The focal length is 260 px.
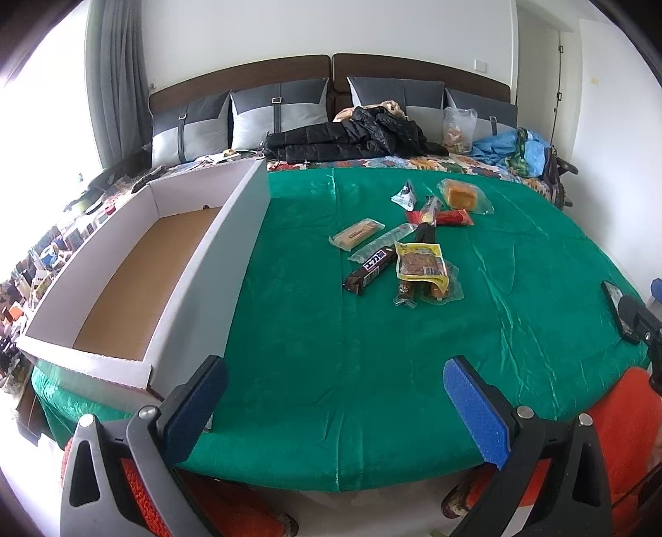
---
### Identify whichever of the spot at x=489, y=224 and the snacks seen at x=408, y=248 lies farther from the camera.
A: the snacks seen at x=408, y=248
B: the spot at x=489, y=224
B

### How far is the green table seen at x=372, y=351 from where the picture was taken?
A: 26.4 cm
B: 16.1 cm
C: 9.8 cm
A

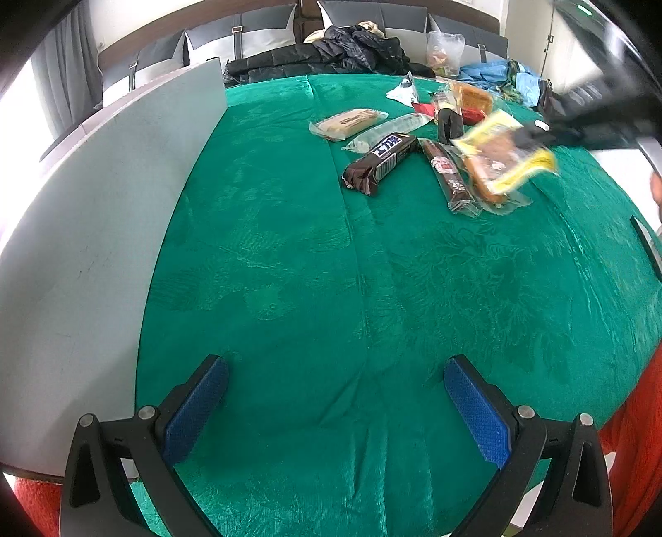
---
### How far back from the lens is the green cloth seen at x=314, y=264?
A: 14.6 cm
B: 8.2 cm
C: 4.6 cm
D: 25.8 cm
A

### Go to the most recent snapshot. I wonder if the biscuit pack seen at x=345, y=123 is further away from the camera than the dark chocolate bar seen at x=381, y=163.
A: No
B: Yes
B

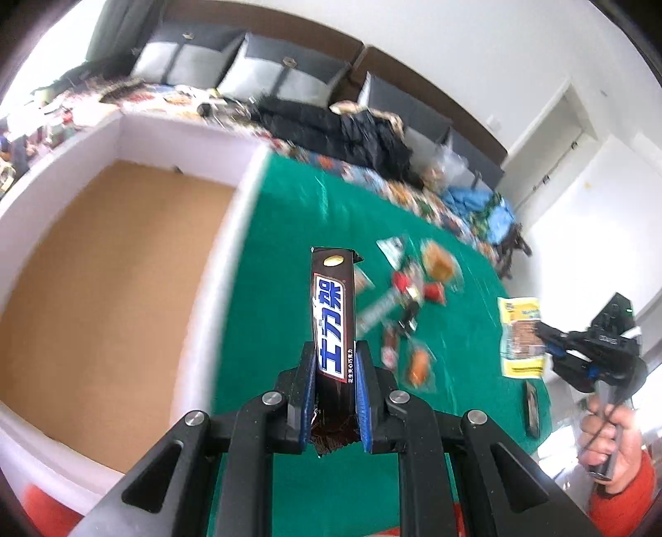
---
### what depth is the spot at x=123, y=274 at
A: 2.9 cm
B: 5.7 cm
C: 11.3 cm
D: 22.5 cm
D

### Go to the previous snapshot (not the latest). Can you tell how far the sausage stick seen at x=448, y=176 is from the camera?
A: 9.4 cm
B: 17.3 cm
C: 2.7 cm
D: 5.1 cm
B

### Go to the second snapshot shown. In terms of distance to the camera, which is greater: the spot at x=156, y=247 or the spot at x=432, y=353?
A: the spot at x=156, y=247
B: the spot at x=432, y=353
A

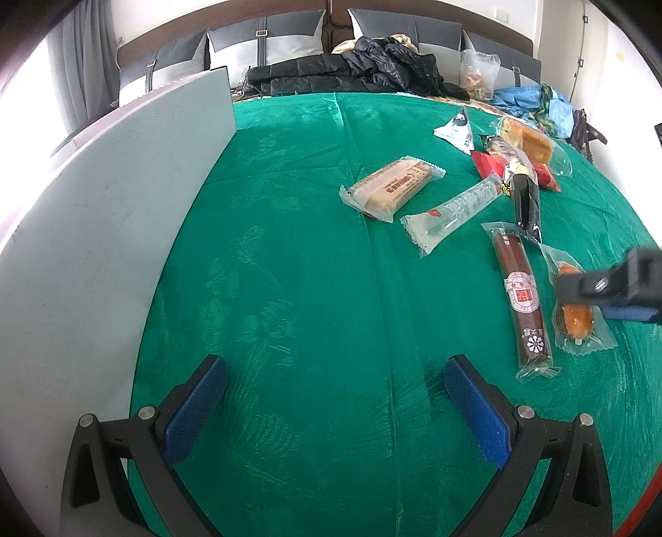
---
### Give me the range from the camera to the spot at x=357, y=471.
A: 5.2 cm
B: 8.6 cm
B

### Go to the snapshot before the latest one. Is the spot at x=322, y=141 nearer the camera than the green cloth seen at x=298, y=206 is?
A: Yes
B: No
B

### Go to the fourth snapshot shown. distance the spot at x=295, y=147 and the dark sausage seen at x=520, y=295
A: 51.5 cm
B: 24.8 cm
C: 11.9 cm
B

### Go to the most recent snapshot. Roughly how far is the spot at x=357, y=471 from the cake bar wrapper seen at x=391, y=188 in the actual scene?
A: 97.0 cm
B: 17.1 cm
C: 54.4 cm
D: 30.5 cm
B

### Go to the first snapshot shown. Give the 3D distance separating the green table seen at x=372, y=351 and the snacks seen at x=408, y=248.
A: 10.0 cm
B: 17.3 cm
B

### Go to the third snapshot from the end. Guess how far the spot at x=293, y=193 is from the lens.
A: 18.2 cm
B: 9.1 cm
A

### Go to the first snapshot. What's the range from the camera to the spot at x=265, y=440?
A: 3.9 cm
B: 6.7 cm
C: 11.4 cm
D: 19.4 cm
D

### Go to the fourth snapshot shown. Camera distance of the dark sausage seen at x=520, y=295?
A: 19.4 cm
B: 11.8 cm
B

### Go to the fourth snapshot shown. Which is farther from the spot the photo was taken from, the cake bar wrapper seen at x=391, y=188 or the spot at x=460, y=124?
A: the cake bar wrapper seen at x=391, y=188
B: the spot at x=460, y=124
B

